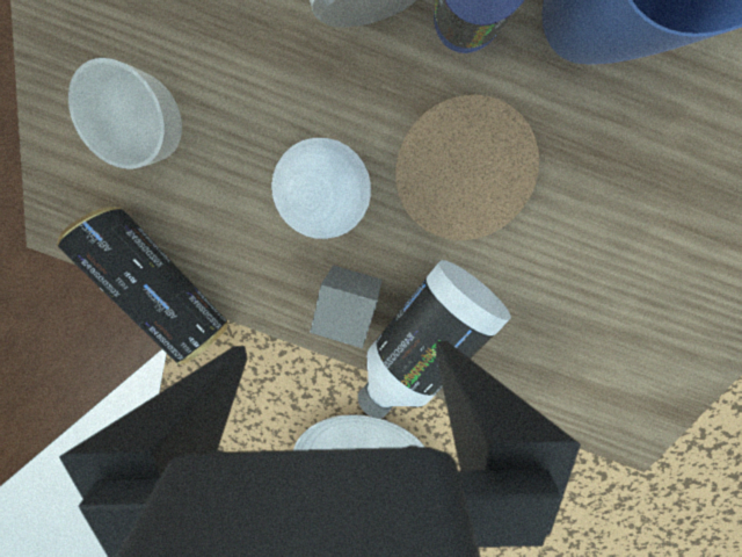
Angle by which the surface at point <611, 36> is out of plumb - 1°
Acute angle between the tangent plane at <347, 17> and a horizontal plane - 90°
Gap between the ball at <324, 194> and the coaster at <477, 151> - 1 inch
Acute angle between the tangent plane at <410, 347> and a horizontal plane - 32°
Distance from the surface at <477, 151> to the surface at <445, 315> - 5 inches
